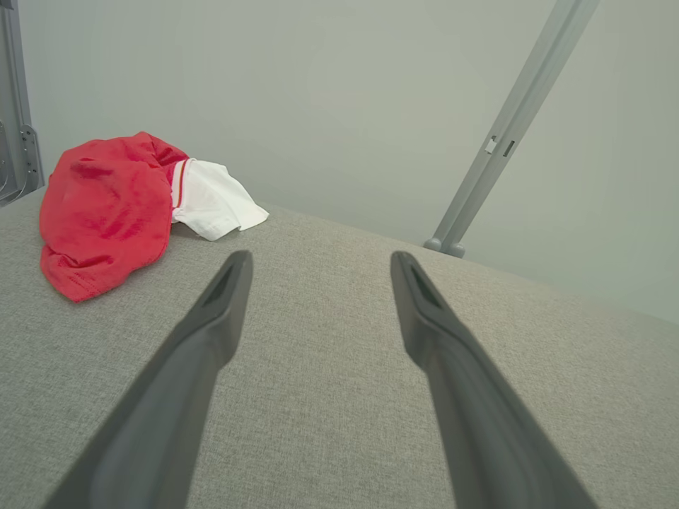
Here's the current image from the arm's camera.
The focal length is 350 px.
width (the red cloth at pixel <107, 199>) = 12.4cm.
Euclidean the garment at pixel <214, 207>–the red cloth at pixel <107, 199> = 9.9cm.
